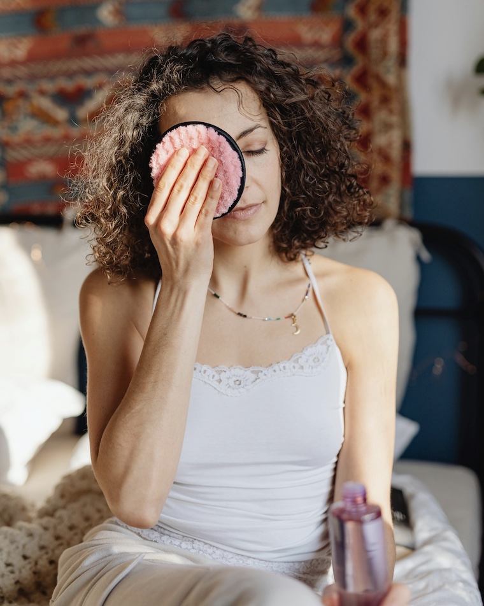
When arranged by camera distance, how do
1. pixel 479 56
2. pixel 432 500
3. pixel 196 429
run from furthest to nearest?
1. pixel 479 56
2. pixel 432 500
3. pixel 196 429

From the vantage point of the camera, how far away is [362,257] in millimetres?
2156

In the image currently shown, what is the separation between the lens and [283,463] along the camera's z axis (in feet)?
4.17

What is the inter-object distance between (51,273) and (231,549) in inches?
54.6

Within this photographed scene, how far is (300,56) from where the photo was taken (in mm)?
2264

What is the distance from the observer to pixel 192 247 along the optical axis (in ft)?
3.66

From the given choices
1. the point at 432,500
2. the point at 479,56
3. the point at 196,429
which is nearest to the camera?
the point at 196,429

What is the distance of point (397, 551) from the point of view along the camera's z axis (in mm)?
1542

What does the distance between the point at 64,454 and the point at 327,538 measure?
3.65 feet

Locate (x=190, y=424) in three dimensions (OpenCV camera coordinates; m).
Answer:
(-0.09, 0.22, 1.25)

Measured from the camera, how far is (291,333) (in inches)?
53.4

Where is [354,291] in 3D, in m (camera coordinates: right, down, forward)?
(0.23, -0.02, 1.40)

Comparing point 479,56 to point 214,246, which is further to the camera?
point 479,56

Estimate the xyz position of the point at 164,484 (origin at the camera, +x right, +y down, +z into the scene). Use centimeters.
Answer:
(-13, 29, 112)

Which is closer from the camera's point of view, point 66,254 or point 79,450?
point 79,450

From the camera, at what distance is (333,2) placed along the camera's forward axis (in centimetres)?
221

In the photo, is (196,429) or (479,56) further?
(479,56)

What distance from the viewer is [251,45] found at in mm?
1348

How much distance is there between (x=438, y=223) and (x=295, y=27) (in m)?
0.80

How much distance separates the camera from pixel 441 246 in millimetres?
2266

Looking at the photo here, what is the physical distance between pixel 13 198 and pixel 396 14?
1.50 metres

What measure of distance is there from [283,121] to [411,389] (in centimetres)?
127

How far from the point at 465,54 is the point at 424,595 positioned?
162cm
